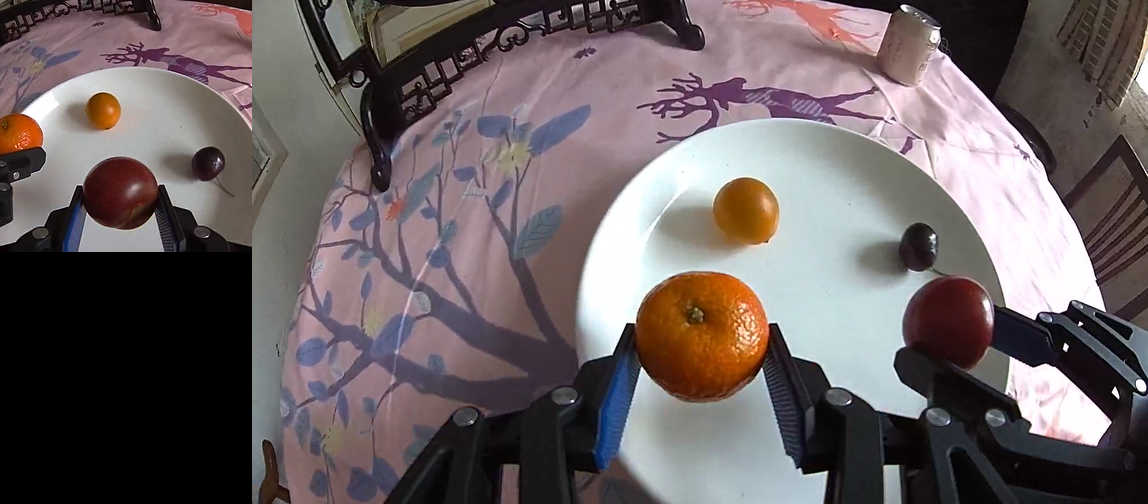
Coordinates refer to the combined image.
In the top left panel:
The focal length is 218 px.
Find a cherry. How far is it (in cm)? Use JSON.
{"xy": [208, 162], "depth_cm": 16.9}
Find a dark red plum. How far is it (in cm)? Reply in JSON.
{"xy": [121, 197], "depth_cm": 9.6}
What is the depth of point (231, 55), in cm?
29.9
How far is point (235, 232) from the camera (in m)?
0.139
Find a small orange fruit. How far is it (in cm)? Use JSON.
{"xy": [104, 111], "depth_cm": 21.0}
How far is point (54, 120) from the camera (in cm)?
23.9
